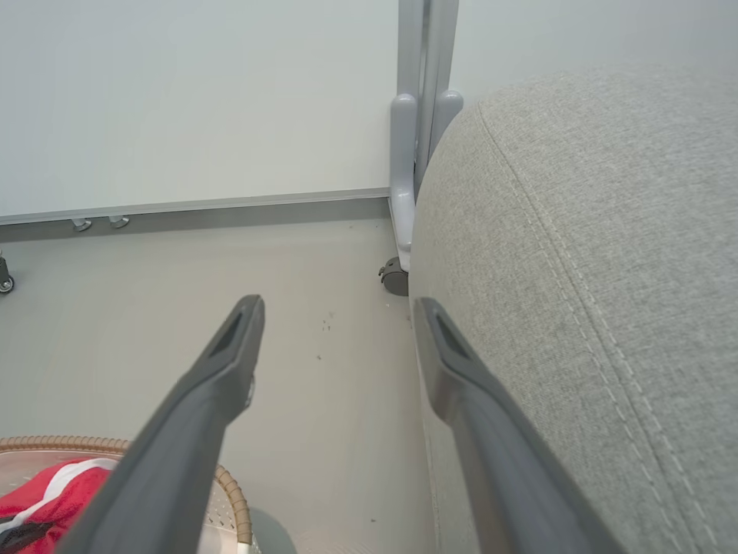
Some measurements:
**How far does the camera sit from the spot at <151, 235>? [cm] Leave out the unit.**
72.6

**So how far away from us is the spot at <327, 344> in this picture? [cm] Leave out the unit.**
53.7

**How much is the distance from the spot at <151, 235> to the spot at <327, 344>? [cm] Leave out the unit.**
46.7

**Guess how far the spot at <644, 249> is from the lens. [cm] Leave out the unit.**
16.9

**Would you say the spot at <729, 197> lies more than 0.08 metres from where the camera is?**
yes

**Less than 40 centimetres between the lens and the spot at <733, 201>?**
yes

